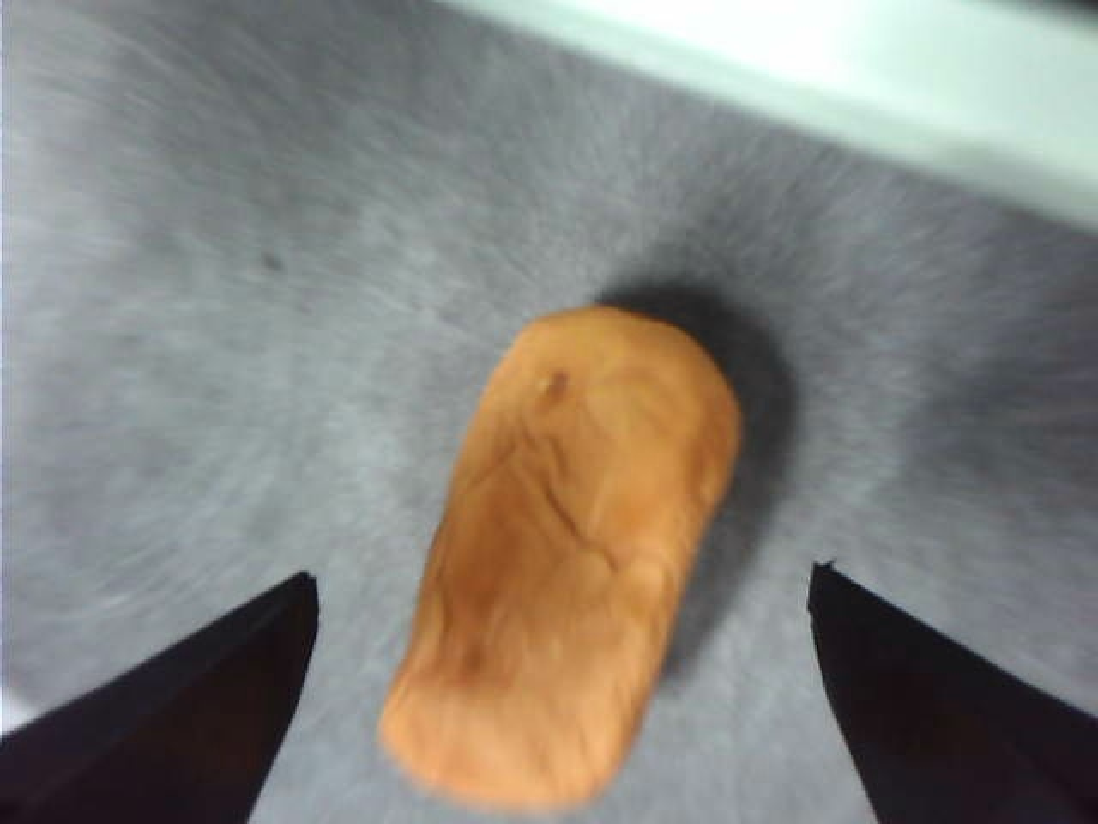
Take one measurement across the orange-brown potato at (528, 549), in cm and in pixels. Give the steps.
Real span ≈ 4.2 cm
Endpoints: (443, 518), (676, 604)
Span in pixels = sqrt((676 - 443)^2 + (604 - 518)^2) = 248 px
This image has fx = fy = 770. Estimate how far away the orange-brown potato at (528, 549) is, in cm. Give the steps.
Depth = focal length * real span / span in pixels = 770 * 4.2 / 248 = 13.0 cm
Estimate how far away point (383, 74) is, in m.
0.171
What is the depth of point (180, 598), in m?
0.191
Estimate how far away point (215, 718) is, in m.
0.093
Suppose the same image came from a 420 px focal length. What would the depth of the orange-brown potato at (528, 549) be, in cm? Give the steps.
Depth = focal length * real span / span in pixels = 420 * 4.2 / 248 = 7.1 cm
